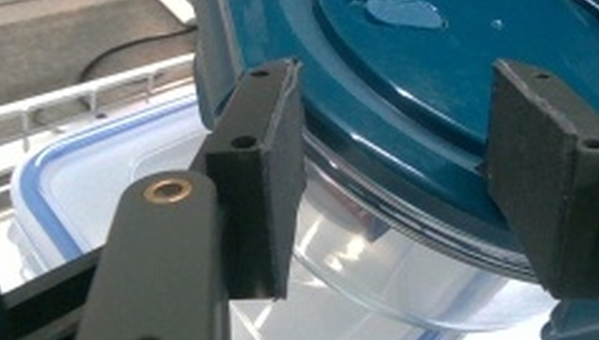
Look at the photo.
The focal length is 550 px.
the spot at (x=242, y=28) observed depth (inches): 4.7
the lid at (x=431, y=44) observed depth (inches): 5.5
the spot at (x=356, y=61) observed depth (inches): 4.8
the spot at (x=255, y=187) observed depth (inches): 3.1
the spot at (x=202, y=265) observed depth (inches): 2.5
the spot at (x=49, y=74) observed depth (inches): 58.2
